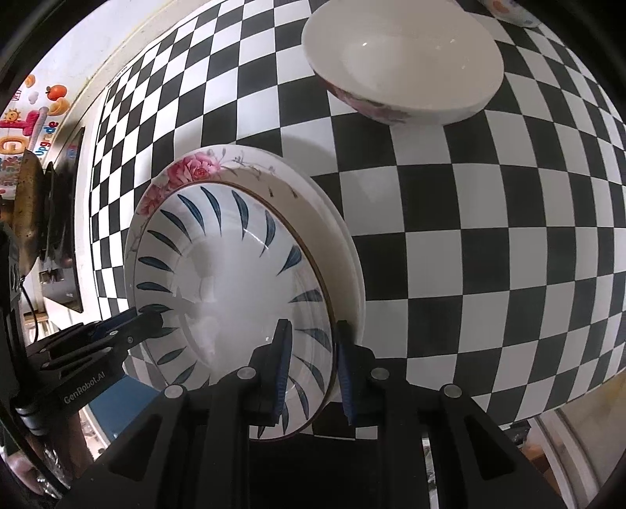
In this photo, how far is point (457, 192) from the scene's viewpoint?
135 mm

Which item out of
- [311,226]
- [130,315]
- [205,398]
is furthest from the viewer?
[130,315]

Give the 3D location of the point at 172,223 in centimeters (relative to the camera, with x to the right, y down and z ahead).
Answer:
(-10.7, -3.1, 16.1)

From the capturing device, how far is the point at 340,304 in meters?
0.120

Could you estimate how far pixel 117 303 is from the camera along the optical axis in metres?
0.246

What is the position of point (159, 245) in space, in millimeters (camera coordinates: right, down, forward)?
(-125, -15, 168)

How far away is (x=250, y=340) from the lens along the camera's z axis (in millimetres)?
160

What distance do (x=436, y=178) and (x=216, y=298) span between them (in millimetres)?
177

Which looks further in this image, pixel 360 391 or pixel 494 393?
pixel 494 393

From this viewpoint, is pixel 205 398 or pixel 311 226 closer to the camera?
pixel 205 398

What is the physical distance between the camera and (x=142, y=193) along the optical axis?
0.679 feet

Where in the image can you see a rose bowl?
(403,63)

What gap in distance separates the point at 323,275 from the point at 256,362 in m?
0.054

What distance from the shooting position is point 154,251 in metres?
0.169

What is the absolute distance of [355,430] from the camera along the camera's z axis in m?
0.171

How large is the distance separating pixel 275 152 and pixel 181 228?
9.1cm

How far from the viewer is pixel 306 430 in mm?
183

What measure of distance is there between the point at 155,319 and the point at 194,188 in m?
0.119
